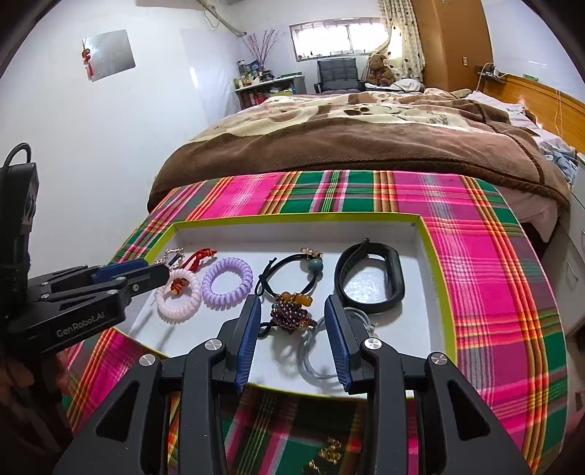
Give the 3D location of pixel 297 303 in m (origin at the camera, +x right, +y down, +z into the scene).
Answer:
(0.005, 0.041, 0.157)

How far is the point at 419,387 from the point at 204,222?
0.250 m

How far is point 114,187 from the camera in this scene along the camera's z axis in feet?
3.573

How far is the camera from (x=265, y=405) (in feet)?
0.402

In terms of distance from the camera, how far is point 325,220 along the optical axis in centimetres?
20.9

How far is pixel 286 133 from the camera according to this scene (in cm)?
69.7

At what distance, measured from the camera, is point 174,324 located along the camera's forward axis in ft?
0.596

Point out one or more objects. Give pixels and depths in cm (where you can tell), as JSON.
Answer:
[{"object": "black wristband", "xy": [369, 281], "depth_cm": 17.8}, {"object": "clear ring", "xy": [311, 351]}]

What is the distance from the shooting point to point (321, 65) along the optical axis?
1999 millimetres

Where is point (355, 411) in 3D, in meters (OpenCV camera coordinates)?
(0.040, 0.104, 0.108)

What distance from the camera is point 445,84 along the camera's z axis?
1.252m

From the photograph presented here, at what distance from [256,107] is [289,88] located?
1.433 meters

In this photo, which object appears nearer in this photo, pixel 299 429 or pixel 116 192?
pixel 299 429

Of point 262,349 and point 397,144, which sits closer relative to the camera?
point 262,349

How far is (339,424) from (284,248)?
167 mm

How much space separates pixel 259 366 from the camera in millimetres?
143

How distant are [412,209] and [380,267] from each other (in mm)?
101

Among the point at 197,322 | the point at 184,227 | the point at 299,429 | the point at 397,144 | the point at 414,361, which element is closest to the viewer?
the point at 414,361
